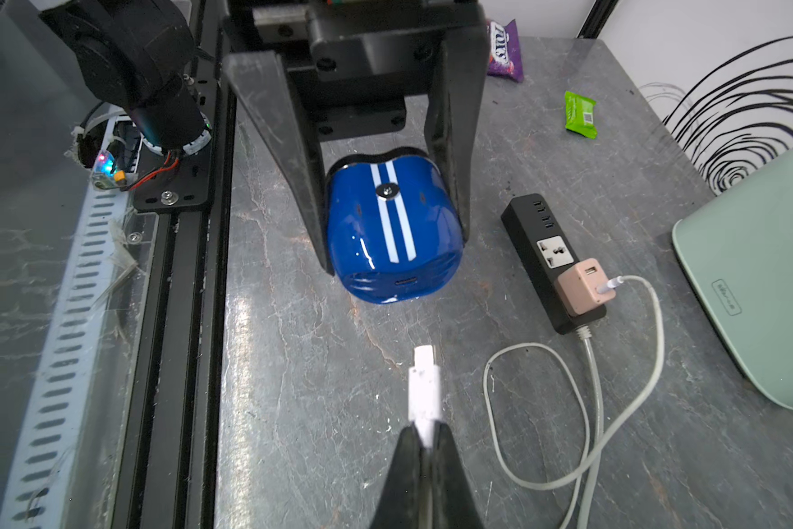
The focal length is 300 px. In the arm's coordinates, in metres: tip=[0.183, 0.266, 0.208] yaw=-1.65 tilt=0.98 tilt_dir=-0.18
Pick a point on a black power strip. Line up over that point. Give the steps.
Black power strip: at (539, 239)
Where the gripper would land: (390, 445)
Offset right in the image ≈ 0.159 m
Offset up in the image ≈ 0.197 m
Image right, in the arm's axes = (cos(yaw), sin(yaw)) = (cos(-1.65), sin(-1.65)) = (-0.079, -0.997)
Image up, in the arm's axes = (-sin(yaw), cos(yaw)) = (0.997, -0.079)
Move = offset right × image right + offset up × image up = 0.159 × (-0.079, -0.997) + 0.197 × (0.997, -0.079) = (0.184, -0.174) m
Target = tip + move = (0.183, 0.266) + (0.184, -0.174) = (0.367, 0.092) m
Length of the move = √(0.184² + (-0.174)²) = 0.253 m
Lined up to begin with (within 0.02 m)? 0.253 ≥ 0.02, so no
